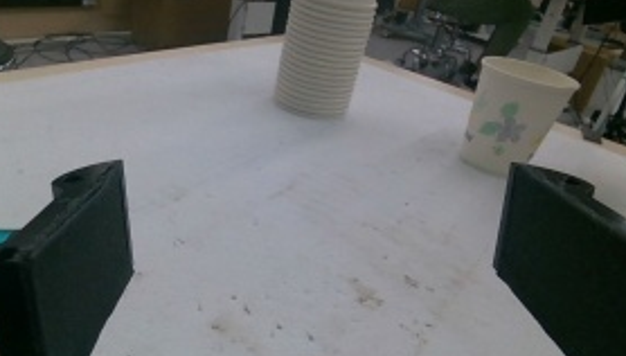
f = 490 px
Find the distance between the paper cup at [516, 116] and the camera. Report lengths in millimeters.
379 millimeters
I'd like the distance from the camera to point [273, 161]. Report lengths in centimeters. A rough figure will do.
35 centimeters
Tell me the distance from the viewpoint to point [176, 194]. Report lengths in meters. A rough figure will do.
0.28 meters
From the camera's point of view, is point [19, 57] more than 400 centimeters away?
nope
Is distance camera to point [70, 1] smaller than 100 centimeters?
nope
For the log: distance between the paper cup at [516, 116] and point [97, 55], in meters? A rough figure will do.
2.21 meters
